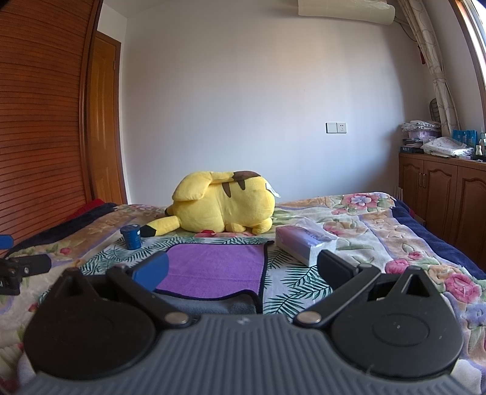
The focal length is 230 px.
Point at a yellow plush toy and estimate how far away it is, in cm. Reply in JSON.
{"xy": [238, 200], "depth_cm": 80.2}
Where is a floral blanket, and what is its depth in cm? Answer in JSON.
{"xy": [368, 232], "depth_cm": 68.8}
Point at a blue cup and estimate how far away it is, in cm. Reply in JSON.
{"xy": [130, 232], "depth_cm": 62.4}
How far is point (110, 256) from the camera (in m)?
0.582
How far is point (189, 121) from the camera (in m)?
1.811
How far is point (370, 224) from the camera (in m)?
0.760
